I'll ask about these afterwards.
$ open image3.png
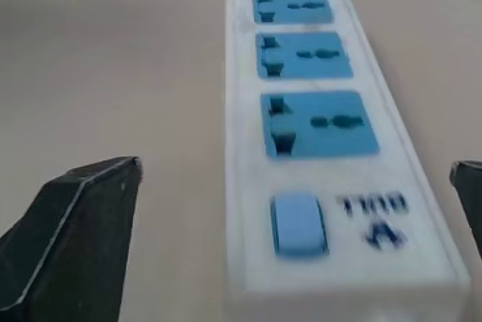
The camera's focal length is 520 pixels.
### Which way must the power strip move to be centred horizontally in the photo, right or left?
Left

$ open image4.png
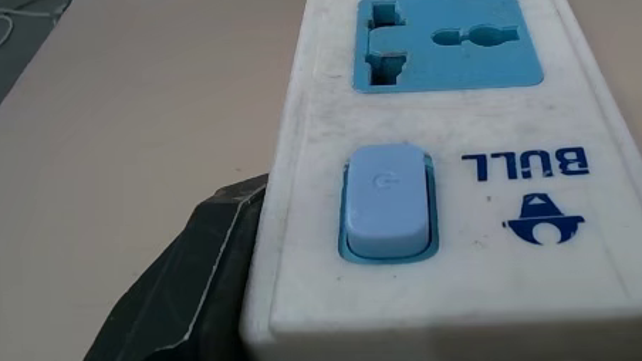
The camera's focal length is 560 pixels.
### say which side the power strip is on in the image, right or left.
Right

